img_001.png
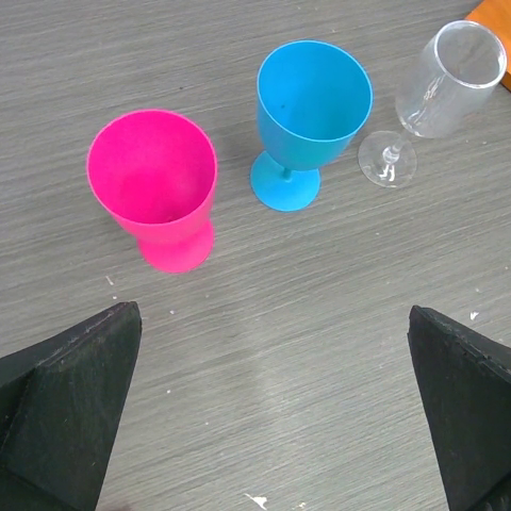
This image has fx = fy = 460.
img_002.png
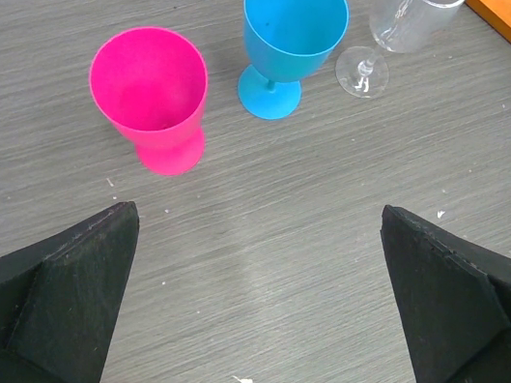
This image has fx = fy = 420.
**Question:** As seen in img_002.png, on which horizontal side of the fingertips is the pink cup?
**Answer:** left

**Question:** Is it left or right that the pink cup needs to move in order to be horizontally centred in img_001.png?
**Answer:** right

